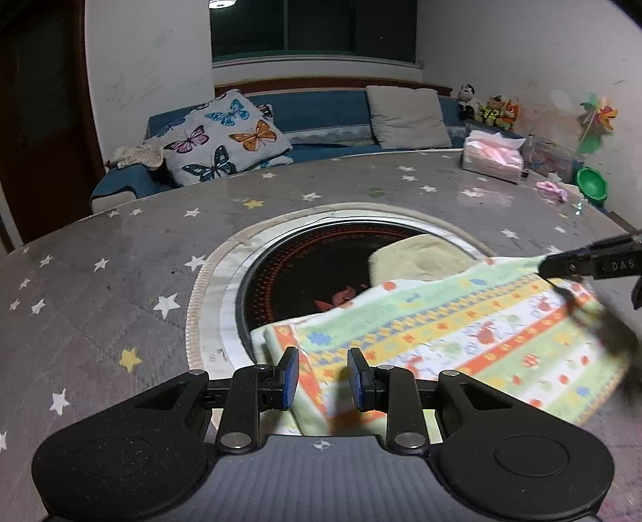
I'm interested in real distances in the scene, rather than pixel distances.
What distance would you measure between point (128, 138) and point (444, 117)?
87.61 inches

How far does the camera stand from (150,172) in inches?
44.47

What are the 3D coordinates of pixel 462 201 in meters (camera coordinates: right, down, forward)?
(0.198, -0.114, 0.384)

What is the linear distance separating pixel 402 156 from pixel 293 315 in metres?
0.454

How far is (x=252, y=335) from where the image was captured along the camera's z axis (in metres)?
0.206

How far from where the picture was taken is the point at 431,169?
0.488m

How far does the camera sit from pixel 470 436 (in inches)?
2.18

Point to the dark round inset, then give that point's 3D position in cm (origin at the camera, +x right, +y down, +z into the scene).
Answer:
[313,273], at (-0.9, -0.7, 26.5)

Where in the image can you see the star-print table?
(120, 249)

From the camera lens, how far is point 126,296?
0.237m

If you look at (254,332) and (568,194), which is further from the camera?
(568,194)

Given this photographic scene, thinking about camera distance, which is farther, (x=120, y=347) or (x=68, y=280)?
(x=68, y=280)

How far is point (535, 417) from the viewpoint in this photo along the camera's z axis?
57 mm

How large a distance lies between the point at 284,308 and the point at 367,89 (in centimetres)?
192.1

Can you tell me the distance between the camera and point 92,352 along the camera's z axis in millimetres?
184

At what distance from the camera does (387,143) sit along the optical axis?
178.1 cm

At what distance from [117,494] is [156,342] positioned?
0.186m

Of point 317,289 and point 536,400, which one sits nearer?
point 536,400

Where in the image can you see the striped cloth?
(462,333)

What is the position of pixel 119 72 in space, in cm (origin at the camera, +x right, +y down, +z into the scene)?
(-118.0, -120.7, 109.3)
